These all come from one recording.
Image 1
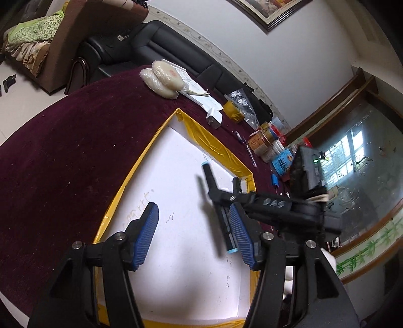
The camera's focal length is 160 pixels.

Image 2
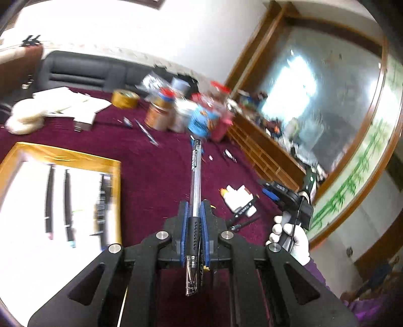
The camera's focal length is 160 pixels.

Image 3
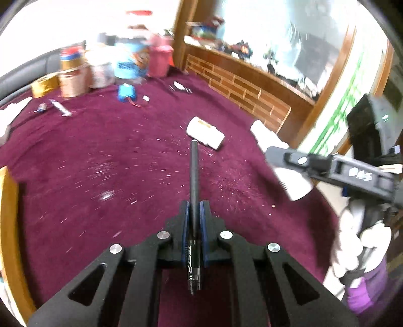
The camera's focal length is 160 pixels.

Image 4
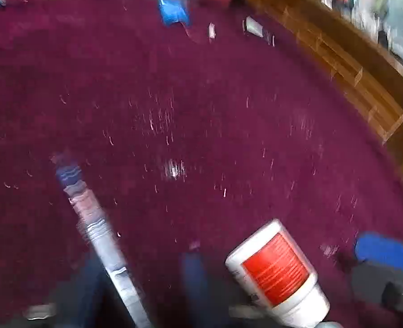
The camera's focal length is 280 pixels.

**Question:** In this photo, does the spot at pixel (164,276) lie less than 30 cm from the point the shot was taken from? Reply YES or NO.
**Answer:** YES.

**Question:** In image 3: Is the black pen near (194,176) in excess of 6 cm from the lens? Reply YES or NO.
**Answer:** YES.

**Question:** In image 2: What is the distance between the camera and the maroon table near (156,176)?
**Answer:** 33.5 cm, roughly.

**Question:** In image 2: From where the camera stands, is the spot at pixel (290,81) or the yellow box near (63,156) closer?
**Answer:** The yellow box near (63,156), it seems.

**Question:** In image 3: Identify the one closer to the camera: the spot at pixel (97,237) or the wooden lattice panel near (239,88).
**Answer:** The spot at pixel (97,237) is closer to the camera.

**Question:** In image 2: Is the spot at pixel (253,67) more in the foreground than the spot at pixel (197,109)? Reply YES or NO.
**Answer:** NO.

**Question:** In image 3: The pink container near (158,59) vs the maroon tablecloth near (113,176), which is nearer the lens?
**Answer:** Should be the maroon tablecloth.

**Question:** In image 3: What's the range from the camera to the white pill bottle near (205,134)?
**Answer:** The white pill bottle near (205,134) sits about 23.9 cm away.

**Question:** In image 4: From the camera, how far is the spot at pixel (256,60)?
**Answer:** About 34.7 cm from the camera.

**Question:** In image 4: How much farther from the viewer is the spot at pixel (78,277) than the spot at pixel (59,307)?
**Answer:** Approximately 2.1 cm.

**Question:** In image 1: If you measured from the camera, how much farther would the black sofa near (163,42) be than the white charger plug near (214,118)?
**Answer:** It's 66.4 cm deeper.

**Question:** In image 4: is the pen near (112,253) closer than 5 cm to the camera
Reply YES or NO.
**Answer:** NO.

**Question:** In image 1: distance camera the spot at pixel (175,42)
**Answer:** Its depth is about 110.0 cm.

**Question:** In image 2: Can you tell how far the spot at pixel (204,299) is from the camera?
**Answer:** 16.6 cm.

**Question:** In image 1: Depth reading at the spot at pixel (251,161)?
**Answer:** 51.9 cm.

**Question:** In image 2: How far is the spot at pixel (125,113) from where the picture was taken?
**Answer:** Close to 49.7 cm.

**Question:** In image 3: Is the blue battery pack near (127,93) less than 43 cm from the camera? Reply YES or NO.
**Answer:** YES.

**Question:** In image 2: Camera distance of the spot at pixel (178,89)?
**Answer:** Approximately 57.1 cm.

